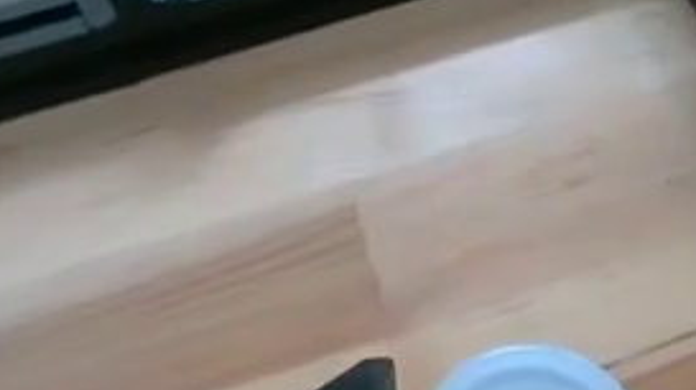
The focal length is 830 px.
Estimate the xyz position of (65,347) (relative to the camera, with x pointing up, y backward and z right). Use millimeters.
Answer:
(-35, -200, -61)

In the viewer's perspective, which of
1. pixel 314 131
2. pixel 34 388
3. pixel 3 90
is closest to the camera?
pixel 34 388

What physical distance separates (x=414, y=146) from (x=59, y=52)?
9.2 cm

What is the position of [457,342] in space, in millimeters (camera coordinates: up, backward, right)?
(-31, -174, 23)

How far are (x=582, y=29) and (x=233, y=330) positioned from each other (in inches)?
4.57

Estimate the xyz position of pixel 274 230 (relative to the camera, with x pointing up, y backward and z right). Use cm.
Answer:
(-0.9, -20.3, -1.6)

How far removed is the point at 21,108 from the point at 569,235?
15.0cm

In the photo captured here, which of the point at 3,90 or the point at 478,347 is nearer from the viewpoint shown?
the point at 478,347

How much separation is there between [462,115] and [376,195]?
0.099 feet

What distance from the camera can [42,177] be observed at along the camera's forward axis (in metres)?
0.231

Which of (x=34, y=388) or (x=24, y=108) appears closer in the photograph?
(x=34, y=388)

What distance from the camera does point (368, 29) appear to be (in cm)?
23.3

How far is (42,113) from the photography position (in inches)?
9.61

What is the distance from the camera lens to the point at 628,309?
0.548 feet

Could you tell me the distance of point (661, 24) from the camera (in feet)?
0.685

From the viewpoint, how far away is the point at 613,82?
20.2 cm

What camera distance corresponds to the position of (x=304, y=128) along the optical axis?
0.218 metres

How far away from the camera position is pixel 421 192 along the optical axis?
0.198 m

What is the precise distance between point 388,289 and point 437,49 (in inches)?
2.81

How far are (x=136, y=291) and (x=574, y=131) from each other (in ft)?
0.359

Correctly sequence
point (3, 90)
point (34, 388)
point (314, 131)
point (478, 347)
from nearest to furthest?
point (478, 347) → point (34, 388) → point (314, 131) → point (3, 90)

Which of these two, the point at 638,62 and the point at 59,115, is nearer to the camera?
the point at 638,62

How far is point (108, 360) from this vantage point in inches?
7.67
